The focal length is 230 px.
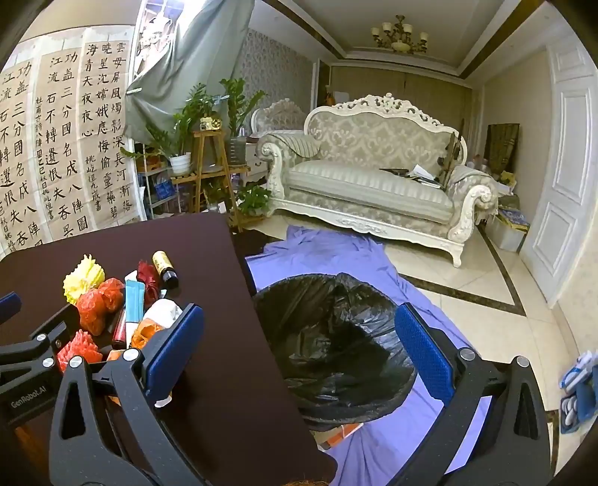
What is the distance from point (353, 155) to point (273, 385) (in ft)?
6.962

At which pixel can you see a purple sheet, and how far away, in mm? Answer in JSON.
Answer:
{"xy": [336, 254], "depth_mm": 1499}

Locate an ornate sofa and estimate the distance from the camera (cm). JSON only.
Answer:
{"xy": [374, 172], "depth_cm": 159.4}

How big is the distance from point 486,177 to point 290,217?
159.1 centimetres

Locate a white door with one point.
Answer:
(564, 168)

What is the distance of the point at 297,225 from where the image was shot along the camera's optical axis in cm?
183.1

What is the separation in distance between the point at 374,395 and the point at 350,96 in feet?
18.854

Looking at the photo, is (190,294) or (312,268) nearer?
(190,294)

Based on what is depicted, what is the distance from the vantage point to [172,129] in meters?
1.189

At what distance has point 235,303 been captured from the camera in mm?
259

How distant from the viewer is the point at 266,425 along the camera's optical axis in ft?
0.457

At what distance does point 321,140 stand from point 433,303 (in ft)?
5.755

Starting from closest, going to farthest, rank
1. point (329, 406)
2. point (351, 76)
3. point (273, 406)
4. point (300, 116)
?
1. point (273, 406)
2. point (329, 406)
3. point (300, 116)
4. point (351, 76)

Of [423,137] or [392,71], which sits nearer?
[423,137]

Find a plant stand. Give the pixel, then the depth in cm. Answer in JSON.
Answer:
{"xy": [209, 165], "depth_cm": 140.2}

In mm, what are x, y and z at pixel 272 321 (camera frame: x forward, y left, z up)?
(392, 50, -141)

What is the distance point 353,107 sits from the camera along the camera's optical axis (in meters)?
2.026

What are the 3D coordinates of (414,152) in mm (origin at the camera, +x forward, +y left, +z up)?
(1766, -1020, 799)

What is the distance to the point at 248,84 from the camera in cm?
260.8

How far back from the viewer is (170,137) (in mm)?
1208

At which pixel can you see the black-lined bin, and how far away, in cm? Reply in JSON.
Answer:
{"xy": [333, 337], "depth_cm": 42.0}

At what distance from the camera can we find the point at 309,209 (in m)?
1.763
